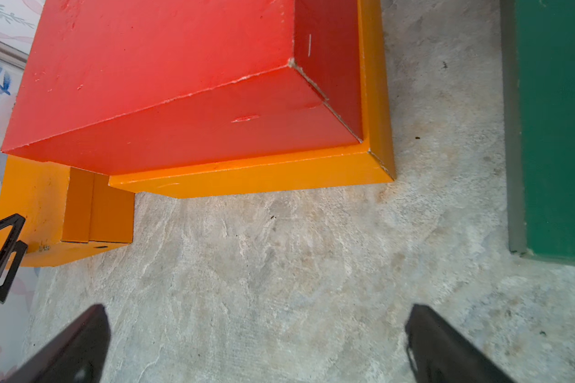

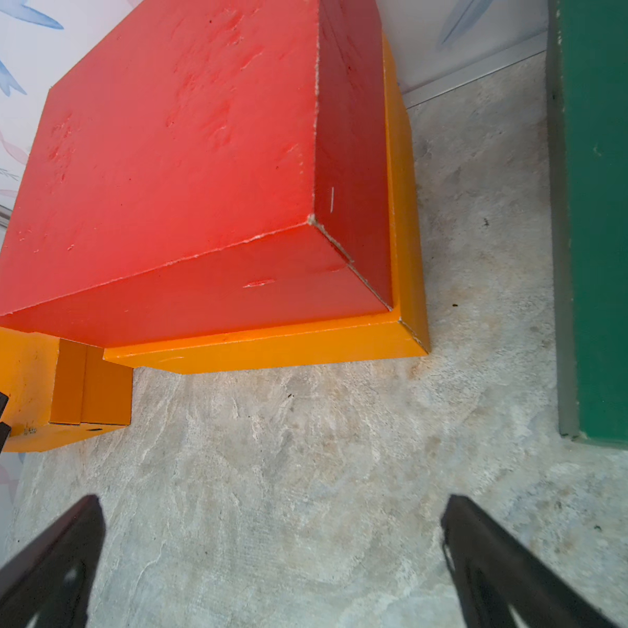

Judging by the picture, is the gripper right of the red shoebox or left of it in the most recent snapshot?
right
